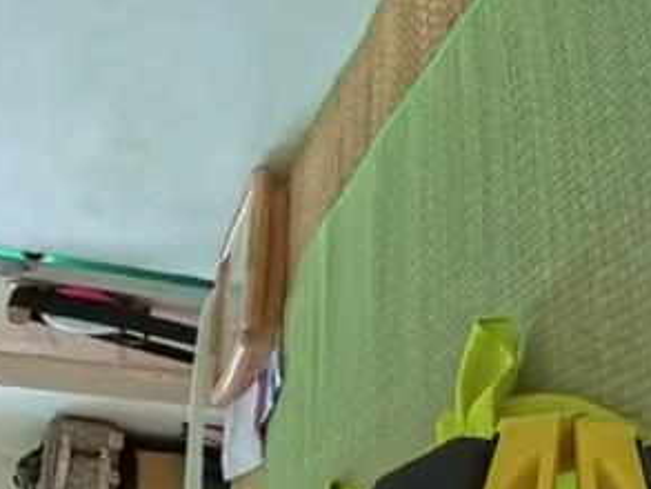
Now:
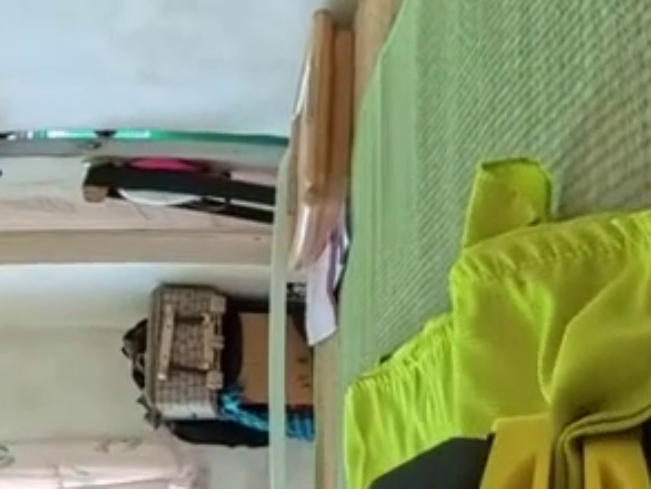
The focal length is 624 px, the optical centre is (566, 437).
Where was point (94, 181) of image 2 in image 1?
[18, 301]
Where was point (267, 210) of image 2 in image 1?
[185, 348]
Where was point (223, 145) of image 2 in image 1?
[145, 281]
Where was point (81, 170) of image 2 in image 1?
[6, 289]
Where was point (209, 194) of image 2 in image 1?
[128, 328]
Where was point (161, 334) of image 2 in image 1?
[56, 465]
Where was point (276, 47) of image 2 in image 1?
[212, 196]
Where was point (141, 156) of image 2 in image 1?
[66, 283]
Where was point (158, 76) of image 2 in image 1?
[97, 208]
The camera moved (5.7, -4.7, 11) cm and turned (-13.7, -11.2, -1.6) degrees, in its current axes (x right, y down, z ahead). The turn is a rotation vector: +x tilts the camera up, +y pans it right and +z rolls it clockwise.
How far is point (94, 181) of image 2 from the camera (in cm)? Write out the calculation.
Same point in image 1: (18, 301)
Lens distortion: too large to triangulate
Depth by eye: about 128.4 cm
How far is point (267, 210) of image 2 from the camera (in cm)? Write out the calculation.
Same point in image 1: (185, 348)
Lens distortion: too large to triangulate
Depth by eye: about 148.8 cm
